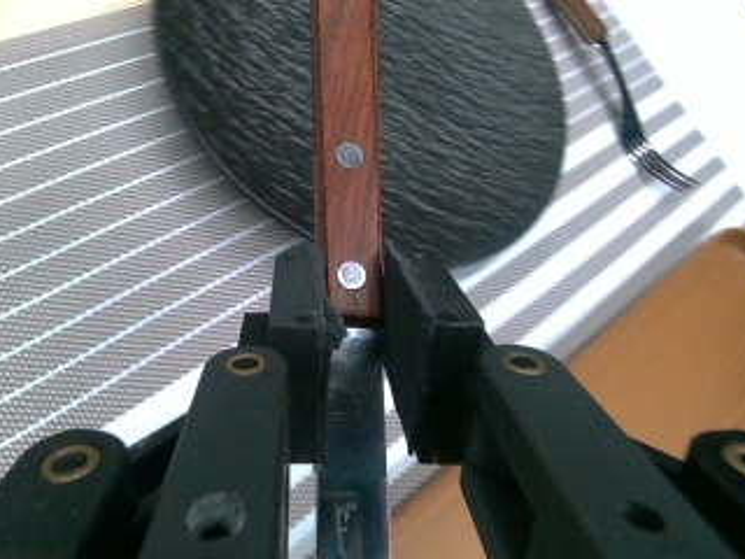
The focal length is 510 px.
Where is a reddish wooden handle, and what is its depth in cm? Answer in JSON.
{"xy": [345, 75], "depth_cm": 11.2}
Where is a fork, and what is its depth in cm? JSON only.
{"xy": [676, 178], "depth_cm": 31.6}
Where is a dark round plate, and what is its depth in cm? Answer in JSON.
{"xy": [469, 98], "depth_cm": 26.0}
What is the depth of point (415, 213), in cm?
22.4
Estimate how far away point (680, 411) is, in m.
0.26
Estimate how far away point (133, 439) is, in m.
0.18
